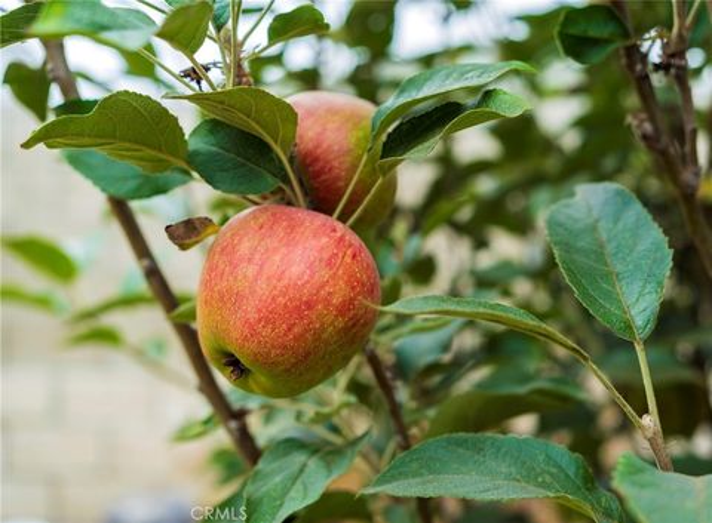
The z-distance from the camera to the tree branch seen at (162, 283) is 69.3cm.
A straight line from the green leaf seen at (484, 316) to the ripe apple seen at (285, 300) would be 7.7cm long.
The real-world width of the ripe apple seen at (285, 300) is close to 7.4cm.
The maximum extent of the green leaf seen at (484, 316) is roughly 7.7cm.
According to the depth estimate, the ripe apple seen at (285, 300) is 53.4cm from the camera.
